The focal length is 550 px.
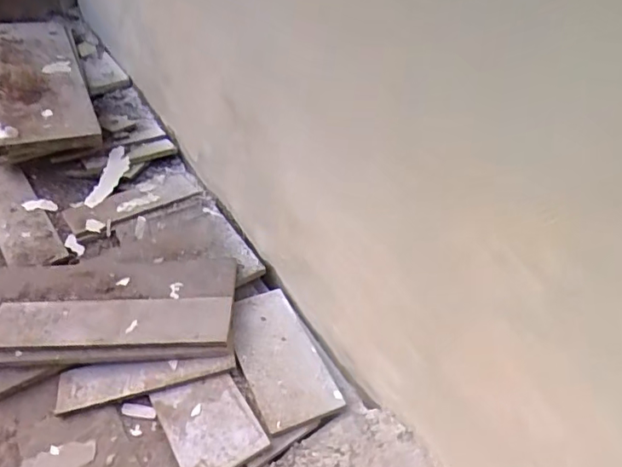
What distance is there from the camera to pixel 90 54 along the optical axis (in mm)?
1285

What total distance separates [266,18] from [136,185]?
1.679 feet

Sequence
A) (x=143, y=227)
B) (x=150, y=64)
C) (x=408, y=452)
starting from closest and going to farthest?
(x=408, y=452)
(x=143, y=227)
(x=150, y=64)

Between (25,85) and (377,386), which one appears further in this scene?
(25,85)

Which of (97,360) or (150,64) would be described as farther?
(150,64)

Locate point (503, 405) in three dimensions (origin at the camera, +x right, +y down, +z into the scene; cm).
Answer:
(14.7, 13.1, 42.3)

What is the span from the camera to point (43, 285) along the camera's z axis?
2.377ft

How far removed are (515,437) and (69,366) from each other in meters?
0.48

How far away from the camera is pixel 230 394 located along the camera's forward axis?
607 millimetres

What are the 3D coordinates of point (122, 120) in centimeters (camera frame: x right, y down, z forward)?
(-36.5, -21.8, 107.2)

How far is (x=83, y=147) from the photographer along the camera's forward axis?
93.4 cm

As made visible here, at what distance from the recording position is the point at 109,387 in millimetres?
620

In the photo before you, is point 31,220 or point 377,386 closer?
point 377,386

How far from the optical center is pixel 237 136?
743 mm

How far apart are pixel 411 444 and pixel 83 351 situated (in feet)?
1.24

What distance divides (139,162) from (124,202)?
0.11 meters

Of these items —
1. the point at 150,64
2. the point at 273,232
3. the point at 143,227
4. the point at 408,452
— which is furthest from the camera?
the point at 150,64

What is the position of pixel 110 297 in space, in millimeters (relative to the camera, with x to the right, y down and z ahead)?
(-252, 81, 696)

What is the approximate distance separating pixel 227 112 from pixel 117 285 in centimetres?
27.2

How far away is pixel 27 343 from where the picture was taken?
2.100ft

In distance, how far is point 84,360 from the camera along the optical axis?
0.64m

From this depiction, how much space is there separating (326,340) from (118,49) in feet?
2.97

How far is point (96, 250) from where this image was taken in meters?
0.81
